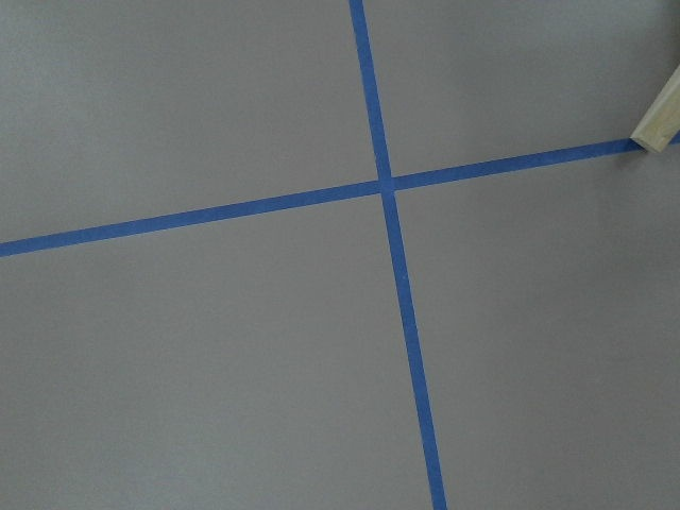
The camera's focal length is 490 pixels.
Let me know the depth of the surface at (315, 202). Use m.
0.361
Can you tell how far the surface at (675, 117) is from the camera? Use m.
0.352
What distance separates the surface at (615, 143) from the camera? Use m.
0.360
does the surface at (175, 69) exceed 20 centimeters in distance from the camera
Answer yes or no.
Yes
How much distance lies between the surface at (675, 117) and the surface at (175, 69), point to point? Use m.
0.363
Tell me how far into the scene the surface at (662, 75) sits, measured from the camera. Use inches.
14.2
